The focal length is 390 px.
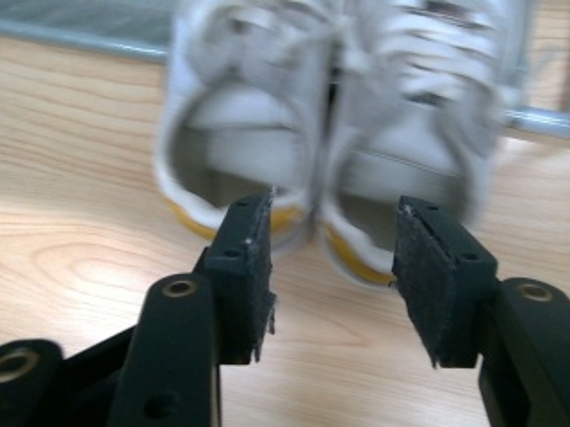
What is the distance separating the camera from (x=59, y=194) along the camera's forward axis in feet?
0.678

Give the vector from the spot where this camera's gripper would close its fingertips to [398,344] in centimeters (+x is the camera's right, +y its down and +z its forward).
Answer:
(4.1, 5.6, 7.2)

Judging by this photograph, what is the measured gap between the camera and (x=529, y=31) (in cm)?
19.2

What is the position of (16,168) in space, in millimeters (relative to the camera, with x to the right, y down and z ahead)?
(-142, -24, 210)

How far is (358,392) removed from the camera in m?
0.183

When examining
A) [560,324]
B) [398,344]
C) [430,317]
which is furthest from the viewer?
[398,344]

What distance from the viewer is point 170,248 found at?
199mm

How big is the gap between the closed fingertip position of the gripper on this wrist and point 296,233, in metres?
0.079

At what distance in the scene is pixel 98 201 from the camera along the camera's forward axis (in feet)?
0.672

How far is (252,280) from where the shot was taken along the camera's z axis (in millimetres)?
78

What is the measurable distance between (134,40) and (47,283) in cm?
13.4

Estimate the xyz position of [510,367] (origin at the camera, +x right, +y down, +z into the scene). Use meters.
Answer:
(0.038, 0.026, 0.064)

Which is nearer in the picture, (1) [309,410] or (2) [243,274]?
(2) [243,274]

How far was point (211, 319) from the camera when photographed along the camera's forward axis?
0.063 metres

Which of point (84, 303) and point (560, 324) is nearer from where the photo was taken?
point (560, 324)

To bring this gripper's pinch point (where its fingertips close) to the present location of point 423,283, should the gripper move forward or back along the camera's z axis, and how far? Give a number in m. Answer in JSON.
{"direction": "back", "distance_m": 0.025}

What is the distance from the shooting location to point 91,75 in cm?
21.2

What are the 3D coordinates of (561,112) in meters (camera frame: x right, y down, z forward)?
(0.133, -0.048, 0.179)

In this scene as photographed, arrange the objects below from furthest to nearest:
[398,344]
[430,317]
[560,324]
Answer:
[398,344]
[430,317]
[560,324]

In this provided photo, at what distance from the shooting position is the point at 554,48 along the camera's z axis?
191 millimetres

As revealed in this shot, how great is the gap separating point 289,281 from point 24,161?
0.155 metres

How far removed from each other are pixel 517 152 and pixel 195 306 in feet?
0.605

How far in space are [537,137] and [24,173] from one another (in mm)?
265

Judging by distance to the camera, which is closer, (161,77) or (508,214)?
(508,214)

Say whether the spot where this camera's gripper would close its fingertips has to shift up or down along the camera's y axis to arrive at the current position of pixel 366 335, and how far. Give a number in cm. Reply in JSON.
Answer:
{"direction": "down", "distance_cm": 5.2}

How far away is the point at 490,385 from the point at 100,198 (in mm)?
194
